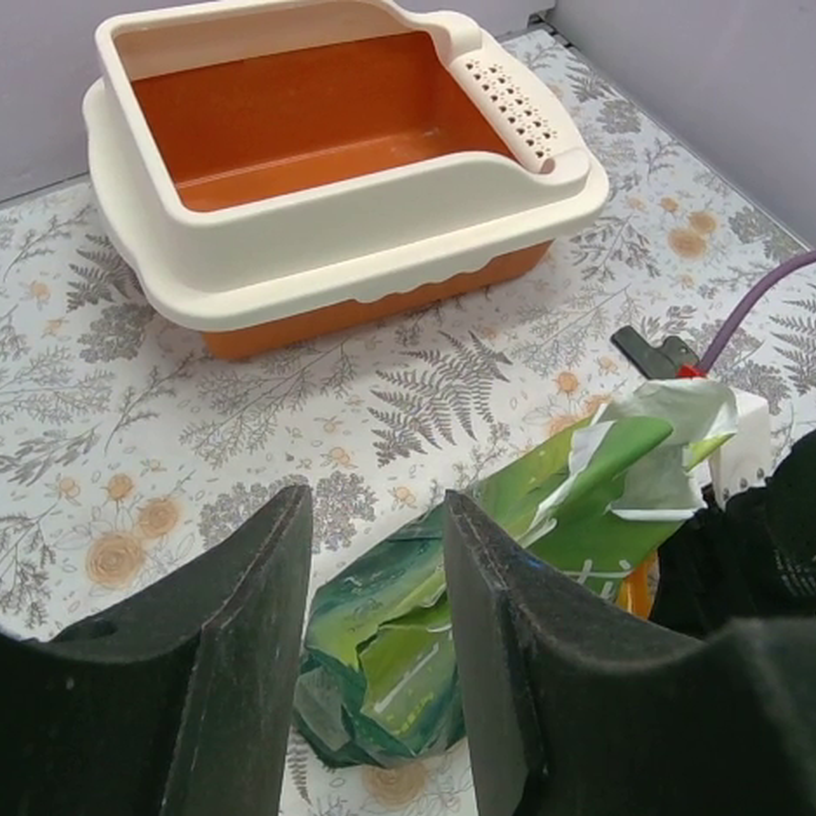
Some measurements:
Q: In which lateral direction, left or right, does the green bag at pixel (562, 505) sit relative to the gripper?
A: right
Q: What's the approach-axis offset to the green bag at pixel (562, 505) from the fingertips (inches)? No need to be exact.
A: 2
